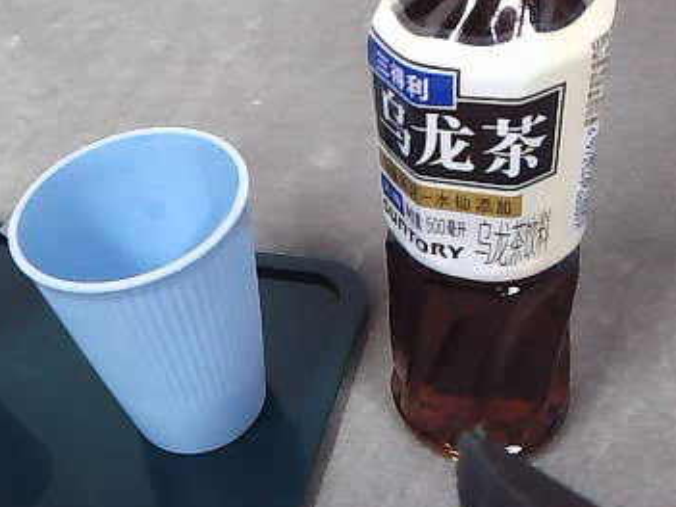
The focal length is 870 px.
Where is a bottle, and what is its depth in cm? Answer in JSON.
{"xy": [490, 37], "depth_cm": 19.8}
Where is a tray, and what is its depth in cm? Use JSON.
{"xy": [70, 488], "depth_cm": 33.5}
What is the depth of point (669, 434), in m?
0.308
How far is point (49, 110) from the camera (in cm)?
53.6
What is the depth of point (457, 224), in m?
0.233
